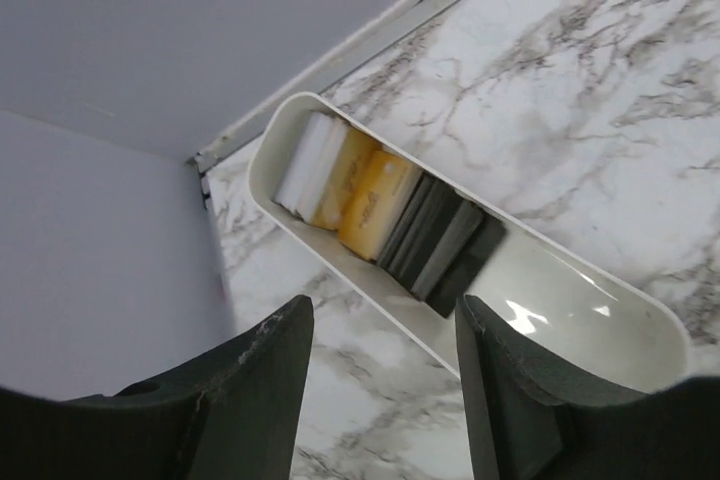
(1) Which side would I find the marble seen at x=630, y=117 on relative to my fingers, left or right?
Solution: right
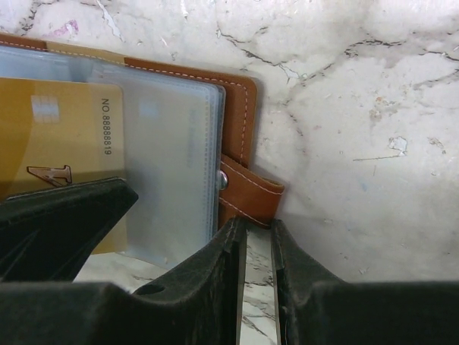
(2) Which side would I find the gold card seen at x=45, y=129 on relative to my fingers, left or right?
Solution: left
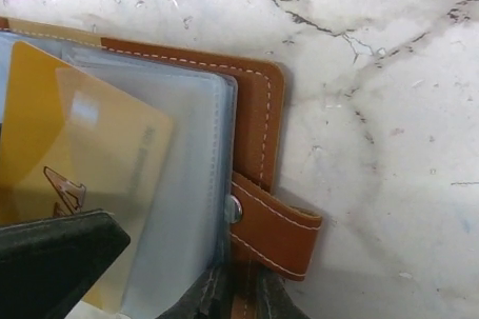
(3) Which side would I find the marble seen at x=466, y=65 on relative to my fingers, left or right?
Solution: right
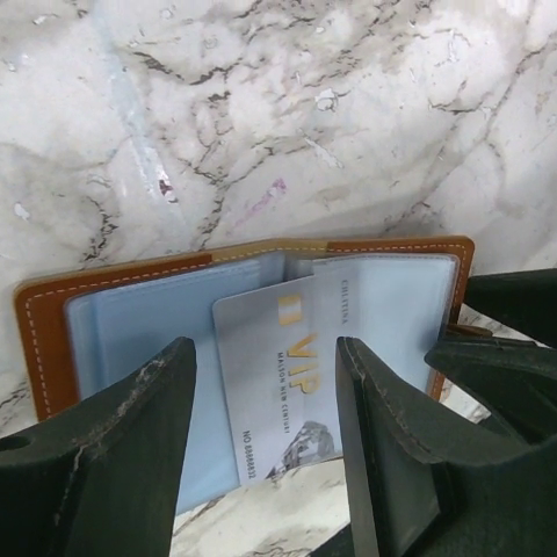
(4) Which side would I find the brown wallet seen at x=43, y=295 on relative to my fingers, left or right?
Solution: left
